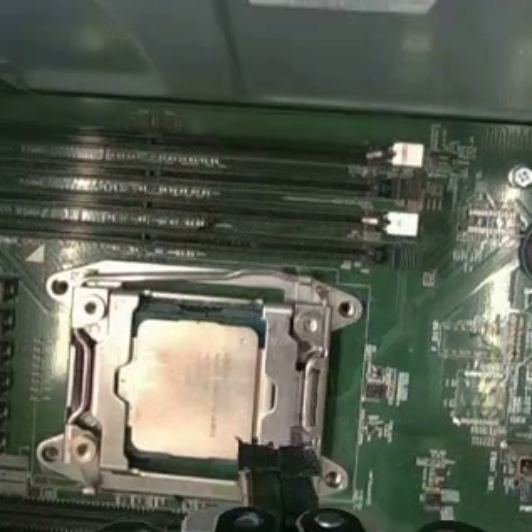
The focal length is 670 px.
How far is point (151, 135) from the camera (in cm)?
21.9
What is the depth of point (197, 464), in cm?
21.8
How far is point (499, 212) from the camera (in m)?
0.215
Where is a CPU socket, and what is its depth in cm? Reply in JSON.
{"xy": [195, 361], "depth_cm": 21.3}
